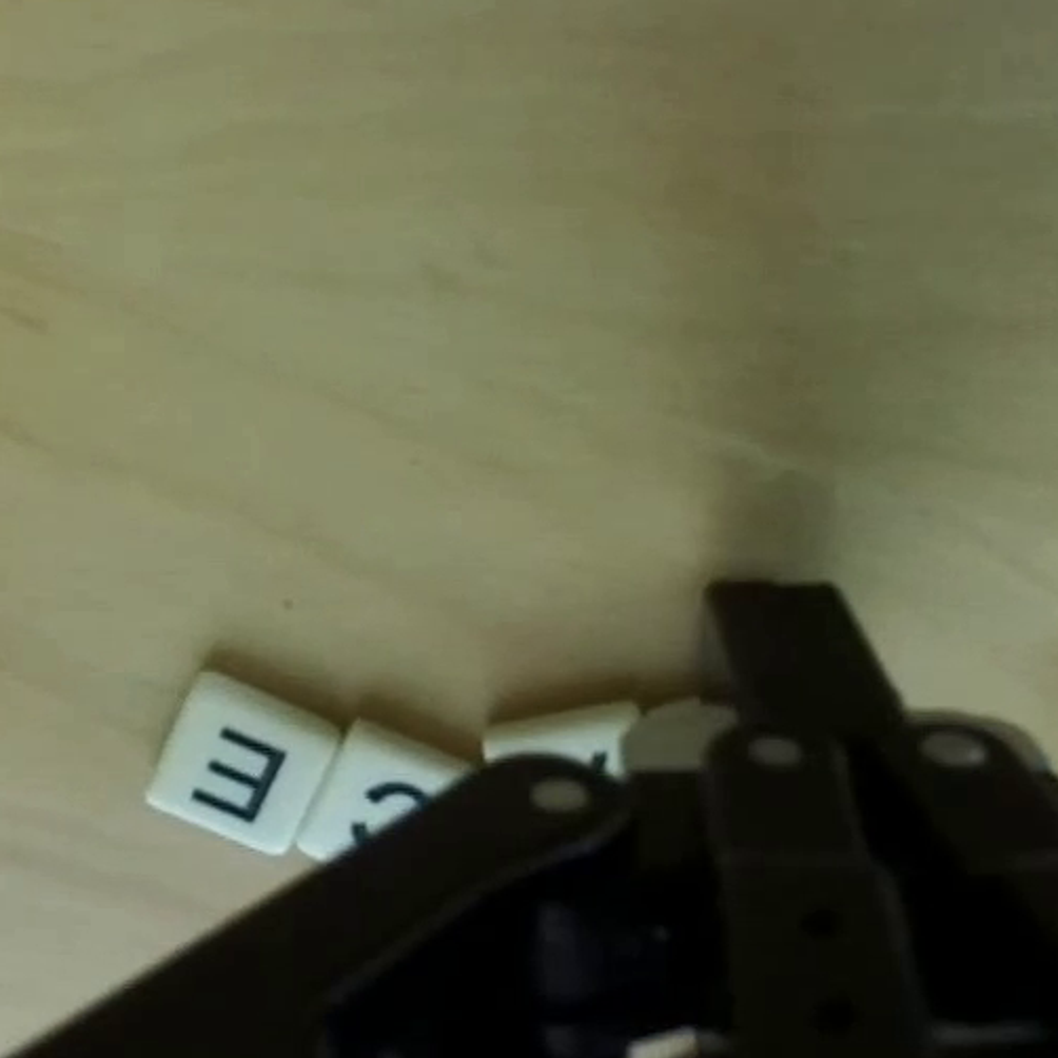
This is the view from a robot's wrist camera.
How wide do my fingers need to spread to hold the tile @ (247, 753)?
1.8 cm.
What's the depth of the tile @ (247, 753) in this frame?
17.9 cm.
